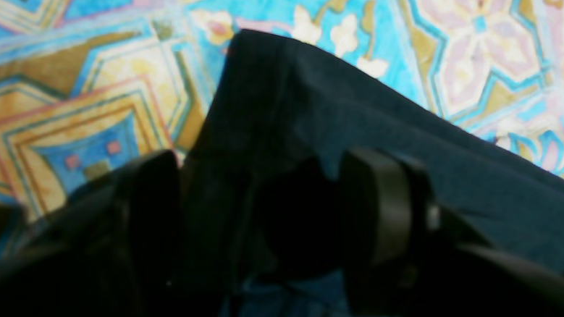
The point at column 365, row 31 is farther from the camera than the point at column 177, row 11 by 3 cm.
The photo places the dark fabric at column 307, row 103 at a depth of 13 cm.
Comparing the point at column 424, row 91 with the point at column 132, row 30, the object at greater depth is the point at column 424, row 91.
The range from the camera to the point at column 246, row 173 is 12 cm.
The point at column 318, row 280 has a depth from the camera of 13 cm.
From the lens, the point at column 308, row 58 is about 14 cm away.
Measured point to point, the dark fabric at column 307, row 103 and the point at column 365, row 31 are 6 cm apart.
